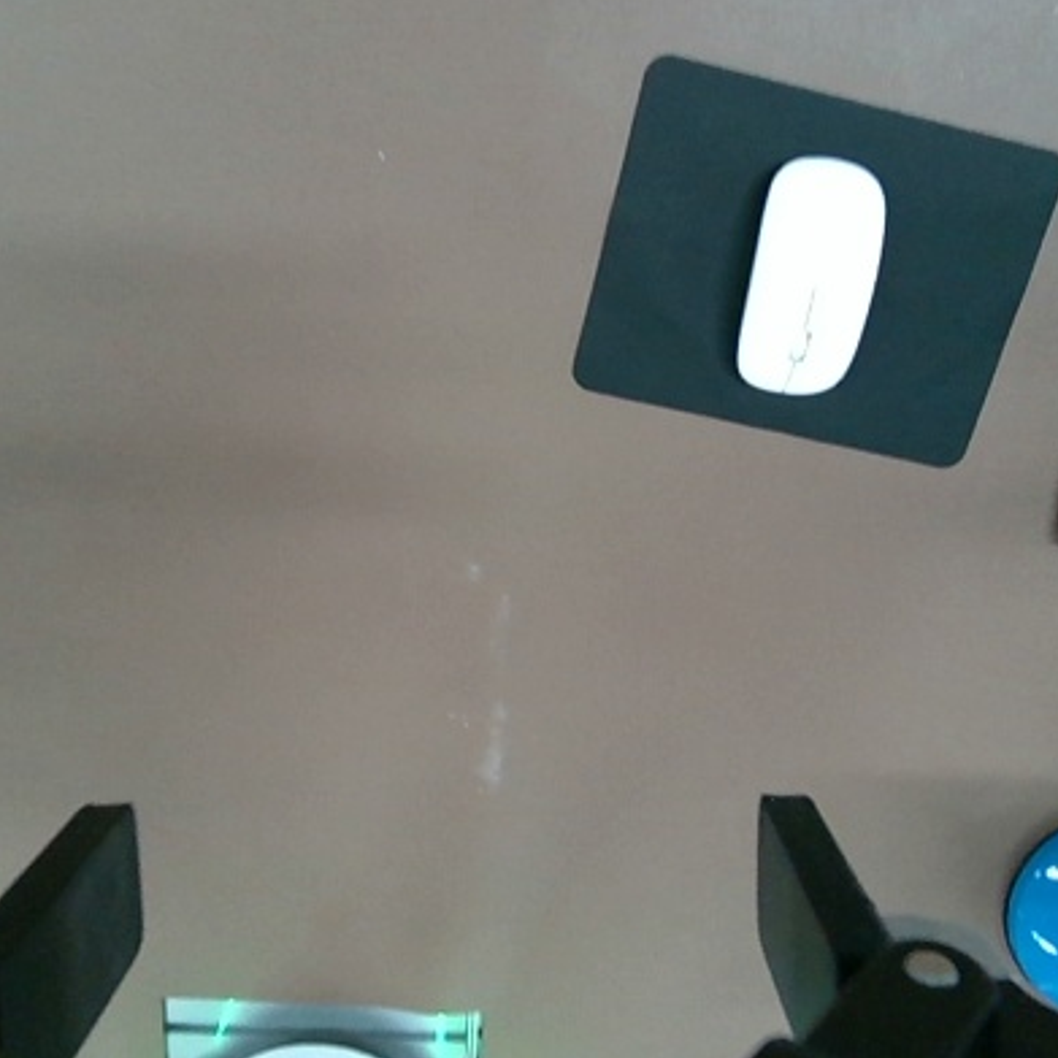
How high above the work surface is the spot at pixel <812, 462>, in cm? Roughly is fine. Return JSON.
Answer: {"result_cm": 0}
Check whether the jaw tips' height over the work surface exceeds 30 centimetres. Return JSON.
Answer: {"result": true}
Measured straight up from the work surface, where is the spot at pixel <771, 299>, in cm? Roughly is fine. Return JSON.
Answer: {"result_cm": 2}
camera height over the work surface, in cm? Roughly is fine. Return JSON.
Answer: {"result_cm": 51}
